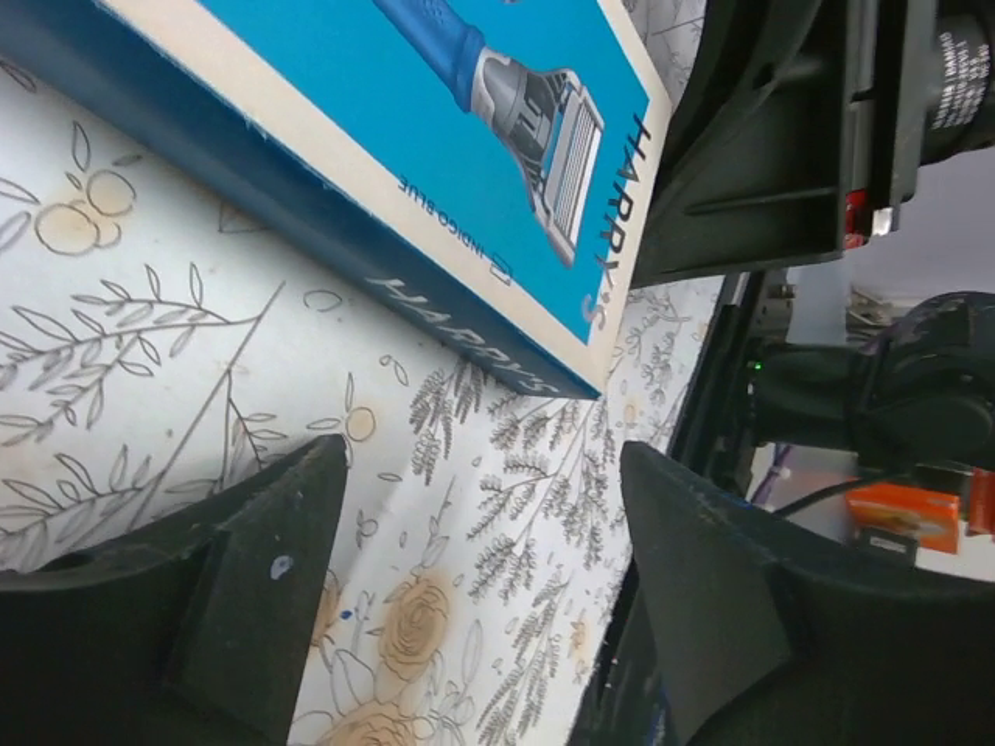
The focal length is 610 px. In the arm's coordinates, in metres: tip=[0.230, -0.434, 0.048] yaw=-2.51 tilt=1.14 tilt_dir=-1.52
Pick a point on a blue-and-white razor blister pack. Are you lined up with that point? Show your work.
Blue-and-white razor blister pack: pixel (457, 151)
Spot straight below the gripper: (397, 442)
Offset right in the picture ≈ -0.015 m (measured parallel to the ground, though from here the point appears right of the landing spot)
Offset up in the picture ≈ 0.068 m
Picture right, in the arm's axes = (cos(yaw), sin(yaw)) = (cos(-2.51), sin(-2.51)) = (-0.807, -0.590)
Picture up, in the arm's axes = (-sin(yaw), cos(yaw)) = (0.590, -0.807)
Move = offset right · picture right + offset up · picture up = -0.015 · (-0.807, -0.590) + 0.068 · (0.590, -0.807) = (0.052, -0.046) m
New position = tip + move = (0.230, -0.434) + (0.052, -0.046) = (0.282, -0.480) m
Length of the move = √(0.052² + (-0.046)²) = 0.069 m
Lined up (within 0.02 m)? 0.069 ≥ 0.02, so no
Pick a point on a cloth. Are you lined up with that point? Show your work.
Cloth: pixel (178, 348)
Spot straight below the gripper: (397, 442)
Offset right in the picture ≈ -0.059 m
Offset up in the picture ≈ 0.024 m
Picture right, in the arm's axes = (cos(yaw), sin(yaw)) = (cos(-2.51), sin(-2.51)) = (-0.807, -0.590)
Picture up, in the arm's axes = (-sin(yaw), cos(yaw)) = (0.590, -0.807)
Move = offset right · picture right + offset up · picture up = -0.059 · (-0.807, -0.590) + 0.024 · (0.590, -0.807) = (0.062, 0.015) m
New position = tip + move = (0.230, -0.434) + (0.062, 0.015) = (0.292, -0.419) m
Length of the move = √(0.062² + 0.015²) = 0.064 m
Lined up (within 0.02 m)? 0.064 ≥ 0.02, so no
